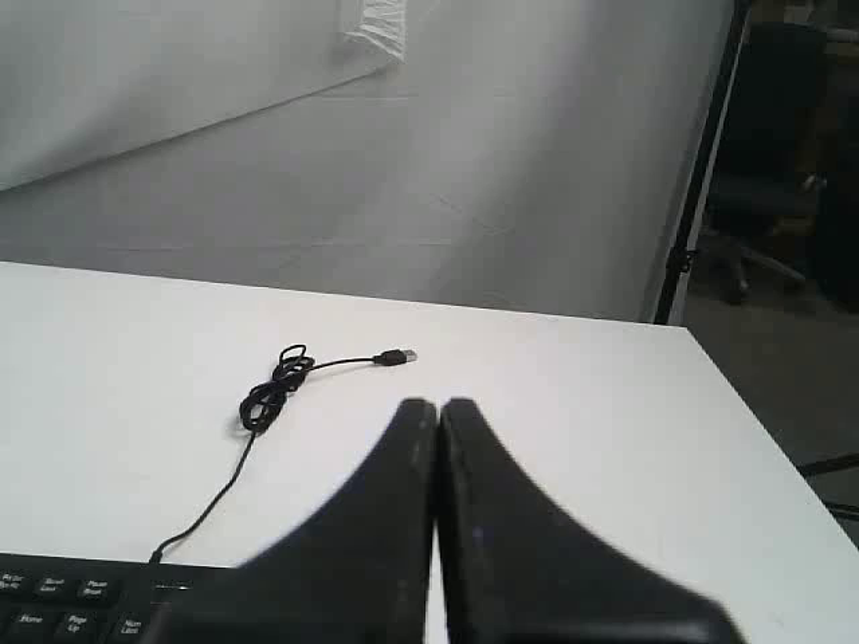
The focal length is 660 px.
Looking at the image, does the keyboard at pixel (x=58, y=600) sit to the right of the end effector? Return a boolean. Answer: false
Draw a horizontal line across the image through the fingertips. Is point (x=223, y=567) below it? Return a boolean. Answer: true
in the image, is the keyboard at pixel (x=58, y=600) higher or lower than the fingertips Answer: lower
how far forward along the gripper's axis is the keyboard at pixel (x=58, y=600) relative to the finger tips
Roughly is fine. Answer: 14 cm
